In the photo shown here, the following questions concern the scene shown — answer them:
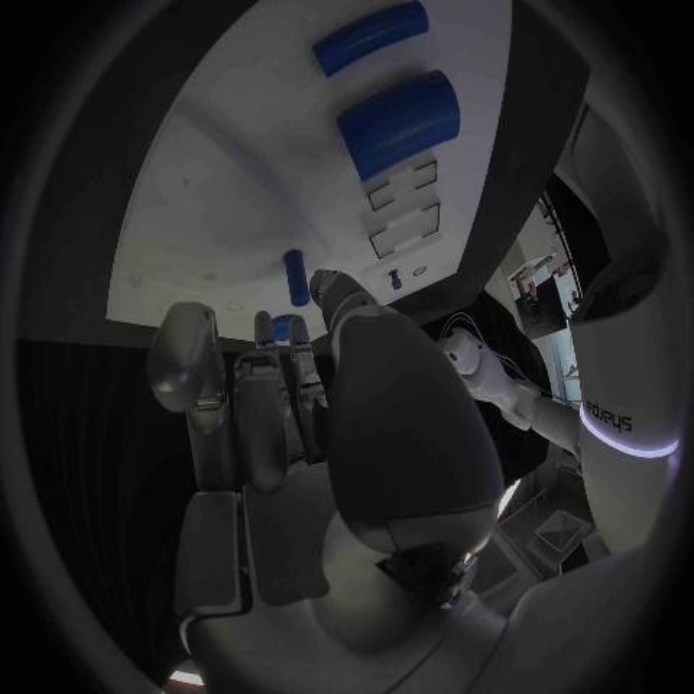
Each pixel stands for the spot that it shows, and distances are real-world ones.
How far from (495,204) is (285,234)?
9.62 inches

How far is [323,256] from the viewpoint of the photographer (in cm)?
17.2

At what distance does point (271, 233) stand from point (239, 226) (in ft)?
0.079

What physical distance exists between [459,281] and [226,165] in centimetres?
46.3

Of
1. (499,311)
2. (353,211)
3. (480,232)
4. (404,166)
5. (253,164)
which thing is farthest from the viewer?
(499,311)

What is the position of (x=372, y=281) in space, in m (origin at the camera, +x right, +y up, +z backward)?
(0.042, 0.073, -0.265)

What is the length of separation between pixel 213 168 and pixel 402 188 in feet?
0.406

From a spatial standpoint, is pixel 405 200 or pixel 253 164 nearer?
pixel 253 164

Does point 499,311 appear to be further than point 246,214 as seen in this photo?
Yes

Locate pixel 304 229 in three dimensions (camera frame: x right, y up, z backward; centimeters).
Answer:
(-2.9, 7.1, -13.5)

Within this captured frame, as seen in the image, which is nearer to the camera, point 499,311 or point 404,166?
point 404,166

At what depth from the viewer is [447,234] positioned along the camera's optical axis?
21.0cm

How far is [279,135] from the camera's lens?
3.08 inches

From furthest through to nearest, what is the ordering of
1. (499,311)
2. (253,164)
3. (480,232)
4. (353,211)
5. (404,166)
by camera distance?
(499,311)
(480,232)
(353,211)
(404,166)
(253,164)

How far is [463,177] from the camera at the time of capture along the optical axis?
0.130 m

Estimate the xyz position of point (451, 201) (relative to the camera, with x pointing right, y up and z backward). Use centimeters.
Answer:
(11.0, 11.6, -15.7)

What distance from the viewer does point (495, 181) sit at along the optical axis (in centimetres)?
13.6

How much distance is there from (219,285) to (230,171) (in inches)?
3.79

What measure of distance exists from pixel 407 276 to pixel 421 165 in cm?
18.4

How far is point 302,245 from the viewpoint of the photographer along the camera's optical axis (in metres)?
0.149

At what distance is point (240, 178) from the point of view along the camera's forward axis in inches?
3.21

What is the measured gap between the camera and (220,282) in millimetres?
148

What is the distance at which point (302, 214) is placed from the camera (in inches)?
5.28
